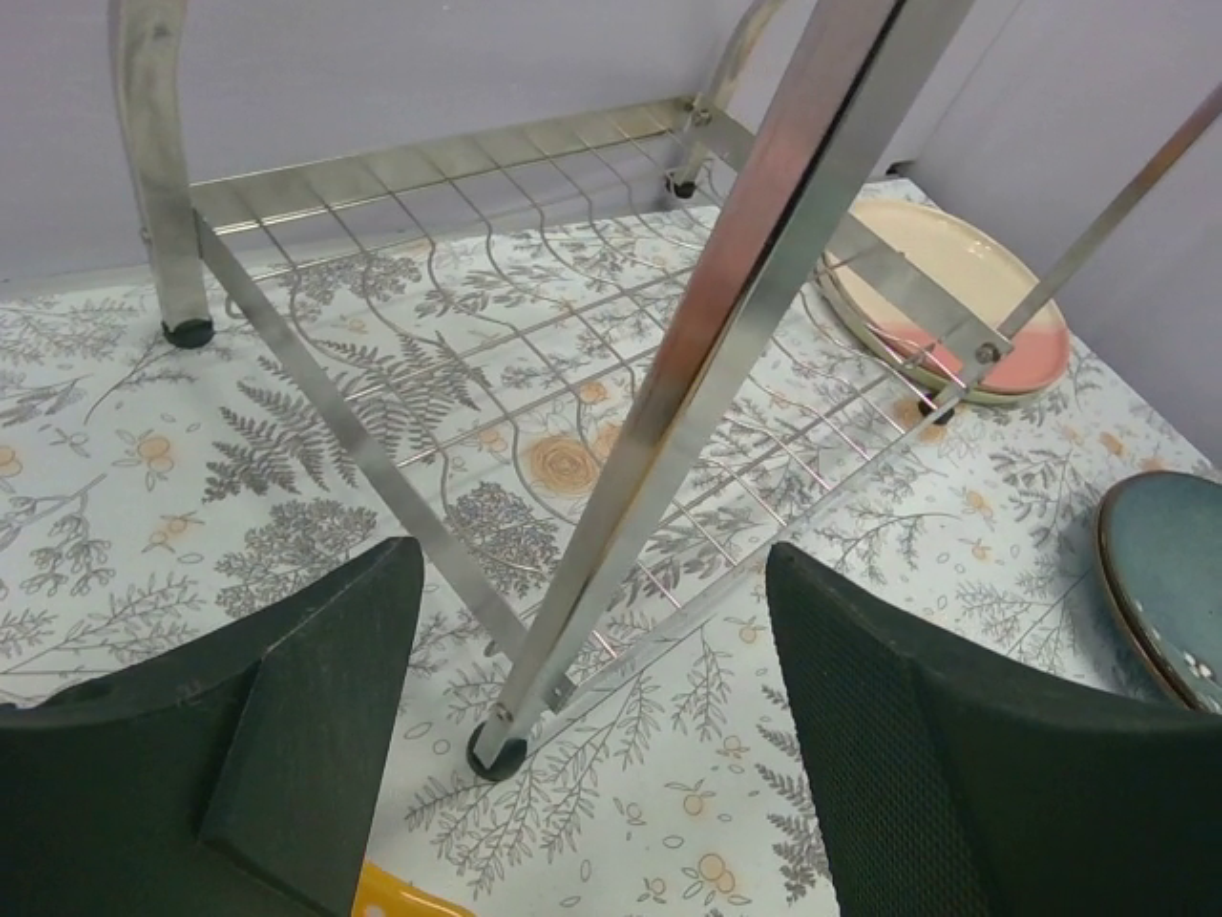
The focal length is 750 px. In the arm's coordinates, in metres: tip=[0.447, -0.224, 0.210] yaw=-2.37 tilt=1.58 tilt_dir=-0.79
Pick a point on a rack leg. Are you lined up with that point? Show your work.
Rack leg: pixel (180, 268)
Spot straight below the gripper: (454, 812)
Gap right in the picture ≈ -0.164 m
Gap up in the picture ≈ 0.208 m
Picture right, in the arm's axes = (cos(yaw), sin(yaw)) = (cos(-2.37), sin(-2.37)) = (-0.717, -0.697)
Picture up, in the arm's axes = (-sin(yaw), cos(yaw)) = (0.697, -0.717)
Move = gap right × picture right + gap up × picture up = -0.164 × (-0.717, -0.697) + 0.208 × (0.697, -0.717) = (0.263, -0.035) m
New position = tip + move = (0.447, -0.224) + (0.263, -0.035) = (0.710, -0.259) m
Length of the move = √(0.263² + (-0.035)²) = 0.265 m
Lined up (within 0.02 m)? 0.265 ≥ 0.02, so no
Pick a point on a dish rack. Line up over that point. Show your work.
Dish rack: pixel (604, 287)
Spot straight below the gripper: (454, 812)
Gap right in the picture ≈ 0.053 m
Gap up in the picture ≈ 0.326 m
Picture right, in the arm's axes = (cos(yaw), sin(yaw)) = (cos(-2.37), sin(-2.37)) = (-0.717, -0.697)
Picture up, in the arm's axes = (-sin(yaw), cos(yaw)) = (0.697, -0.717)
Move = gap right × picture right + gap up × picture up = 0.053 × (-0.717, -0.697) + 0.326 × (0.697, -0.717) = (0.189, -0.271) m
New position = tip + move = (0.447, -0.224) + (0.189, -0.271) = (0.636, -0.495) m
Length of the move = √(0.189² + (-0.271)²) = 0.330 m
Already lined up (within 0.02 m)? 0.330 ≥ 0.02, so no
